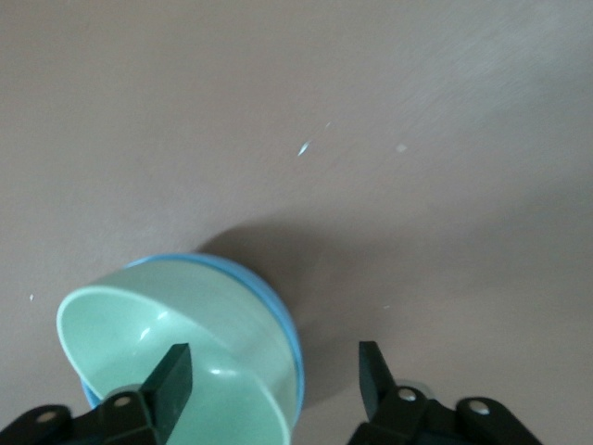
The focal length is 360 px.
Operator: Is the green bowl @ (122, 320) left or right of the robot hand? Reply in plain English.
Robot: My answer: left.
